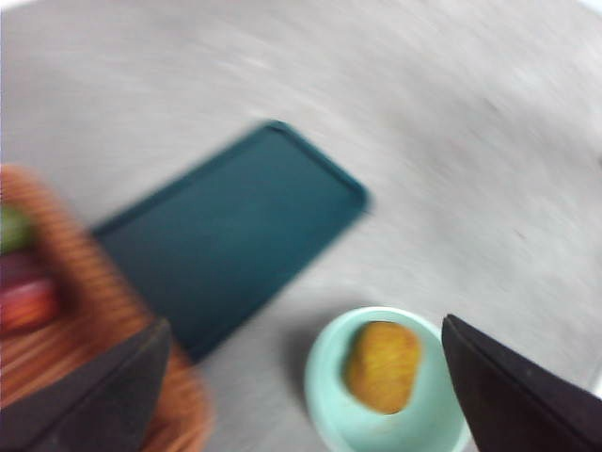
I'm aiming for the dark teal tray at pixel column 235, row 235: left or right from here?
Left.
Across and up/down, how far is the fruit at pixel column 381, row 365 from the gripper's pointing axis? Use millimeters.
Right: 55 mm / down: 144 mm.
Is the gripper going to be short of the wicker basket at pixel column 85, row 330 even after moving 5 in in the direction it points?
Yes.
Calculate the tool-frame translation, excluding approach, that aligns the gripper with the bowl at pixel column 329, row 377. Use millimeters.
Right: 17 mm / down: 176 mm.
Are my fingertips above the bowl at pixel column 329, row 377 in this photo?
Yes.
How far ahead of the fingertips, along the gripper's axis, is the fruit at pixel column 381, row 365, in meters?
0.166 m.
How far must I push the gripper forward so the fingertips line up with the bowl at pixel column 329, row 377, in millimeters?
191 mm.
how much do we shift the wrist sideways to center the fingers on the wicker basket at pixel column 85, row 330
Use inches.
Left: 7.2 in.
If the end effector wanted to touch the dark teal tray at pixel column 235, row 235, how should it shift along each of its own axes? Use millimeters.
Left: 72 mm / down: 84 mm / forward: 284 mm.
